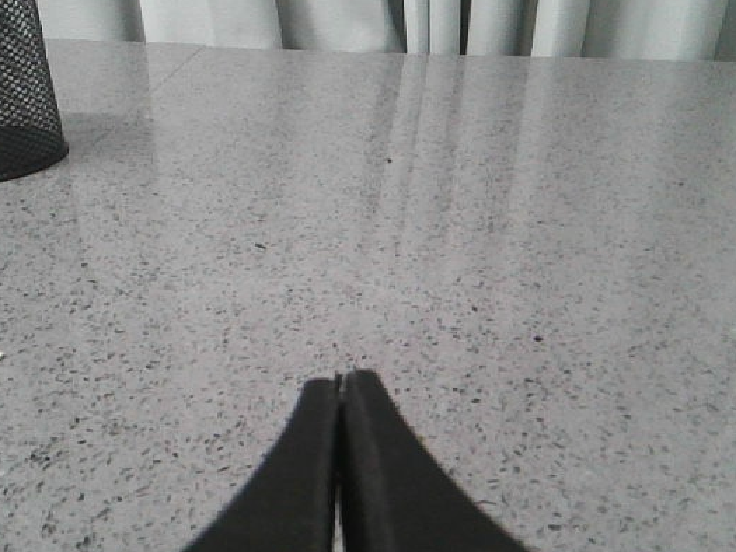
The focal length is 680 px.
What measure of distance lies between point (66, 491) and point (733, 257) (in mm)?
282

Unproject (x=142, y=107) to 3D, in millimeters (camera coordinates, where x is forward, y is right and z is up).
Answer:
(472, -158, 118)

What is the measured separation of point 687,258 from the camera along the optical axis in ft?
1.018

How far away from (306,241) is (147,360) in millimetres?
100

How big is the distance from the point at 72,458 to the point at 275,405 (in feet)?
0.201

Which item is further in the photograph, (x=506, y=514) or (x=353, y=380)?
(x=506, y=514)

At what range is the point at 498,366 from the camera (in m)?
0.243

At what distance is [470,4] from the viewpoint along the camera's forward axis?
0.617m

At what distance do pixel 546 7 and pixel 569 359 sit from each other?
45.6 cm

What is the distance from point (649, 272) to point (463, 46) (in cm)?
39.8

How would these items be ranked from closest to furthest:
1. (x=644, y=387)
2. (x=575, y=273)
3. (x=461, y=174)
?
(x=644, y=387) < (x=575, y=273) < (x=461, y=174)

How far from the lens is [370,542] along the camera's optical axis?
0.070 m

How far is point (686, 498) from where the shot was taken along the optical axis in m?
0.198

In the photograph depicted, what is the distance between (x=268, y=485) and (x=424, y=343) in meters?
0.174

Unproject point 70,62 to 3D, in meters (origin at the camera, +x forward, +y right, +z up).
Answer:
(0.561, -0.248, 0.178)

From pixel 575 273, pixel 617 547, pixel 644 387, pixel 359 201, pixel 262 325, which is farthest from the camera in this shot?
pixel 359 201

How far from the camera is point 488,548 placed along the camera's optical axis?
2.68 inches

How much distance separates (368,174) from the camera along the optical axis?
383 mm

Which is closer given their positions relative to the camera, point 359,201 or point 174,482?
point 174,482

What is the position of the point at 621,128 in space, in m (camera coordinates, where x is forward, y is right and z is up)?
(0.455, 0.166, 0.097)

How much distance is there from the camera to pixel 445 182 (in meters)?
0.374

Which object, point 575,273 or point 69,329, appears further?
point 575,273

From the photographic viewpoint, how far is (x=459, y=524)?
0.239ft
